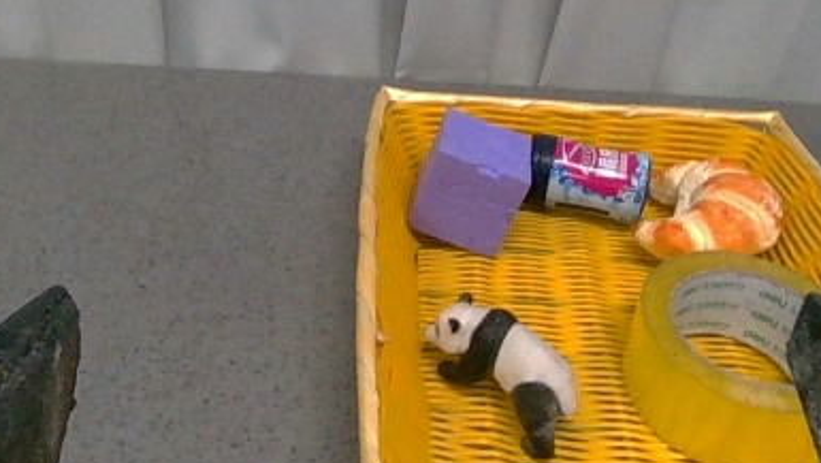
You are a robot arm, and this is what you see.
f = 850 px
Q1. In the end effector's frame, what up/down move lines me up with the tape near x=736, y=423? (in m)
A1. 0.233 m down.

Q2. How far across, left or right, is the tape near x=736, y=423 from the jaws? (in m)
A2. 0.170 m to the right.

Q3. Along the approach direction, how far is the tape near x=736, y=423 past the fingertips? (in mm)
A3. 201 mm.

